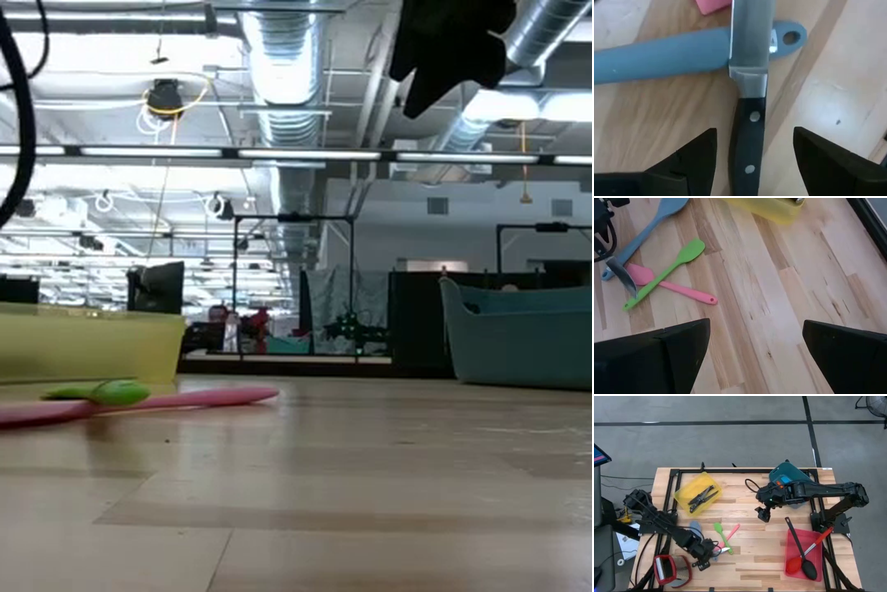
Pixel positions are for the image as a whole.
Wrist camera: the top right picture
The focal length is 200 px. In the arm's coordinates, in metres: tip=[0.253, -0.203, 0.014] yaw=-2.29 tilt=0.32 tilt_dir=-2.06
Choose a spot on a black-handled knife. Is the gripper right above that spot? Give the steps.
Black-handled knife: at (749, 143)
Spot straight below the gripper: (754, 133)
Offset right in the image: about -0.003 m
Offset up in the image: about -0.007 m
Image right, in the arm's axes = (cos(yaw), sin(yaw)) = (cos(-2.29), sin(-2.29)) = (-0.659, -0.752)
Image up, in the arm's axes = (-sin(yaw), cos(yaw)) = (0.752, -0.659)
Move = offset right * image right + offset up * image up = -0.003 * (-0.659, -0.752) + (-0.007) * (0.752, -0.659) = (-0.003, 0.007) m
Target = tip + move = (0.253, -0.203) + (-0.003, 0.007) = (0.250, -0.196) m
Length of the move = sqrt((-0.003)^2 + 0.007^2) = 0.008 m
Lined up (within 0.02 m)? 0.008 < 0.02, so yes
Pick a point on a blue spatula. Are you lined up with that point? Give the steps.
Blue spatula: at (633, 59)
Spot straight below the gripper: (754, 133)
Offset right in the image: about -0.058 m
Offset up in the image: about 0.042 m
Image right, in the arm's axes = (cos(yaw), sin(yaw)) = (cos(-2.29), sin(-2.29)) = (-0.659, -0.752)
Image up, in the arm's axes = (-sin(yaw), cos(yaw)) = (0.752, -0.659)
Move = offset right * image right + offset up * image up = -0.058 * (-0.659, -0.752) + 0.042 * (0.752, -0.659) = (0.070, 0.016) m
Target = tip + move = (0.253, -0.203) + (0.070, 0.016) = (0.323, -0.187) m
Length of the move = sqrt(0.070^2 + 0.016^2) = 0.072 m
Lined up (within 0.02 m)? 0.072 >= 0.02, so no
